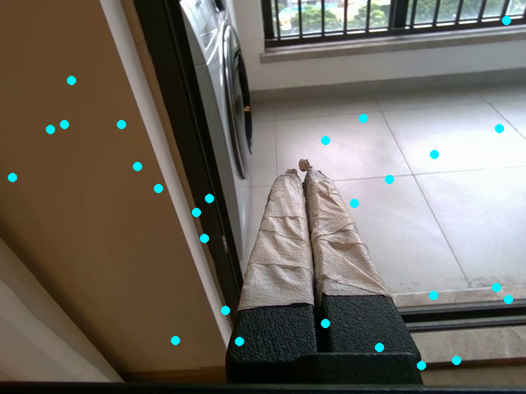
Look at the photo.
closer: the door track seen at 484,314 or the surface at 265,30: the door track seen at 484,314
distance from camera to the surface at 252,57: 2.04 meters
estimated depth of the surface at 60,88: 0.45 meters
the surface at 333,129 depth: 1.80 meters
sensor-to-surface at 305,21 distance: 2.03 meters
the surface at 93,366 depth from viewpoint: 0.80 meters
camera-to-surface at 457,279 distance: 1.11 meters
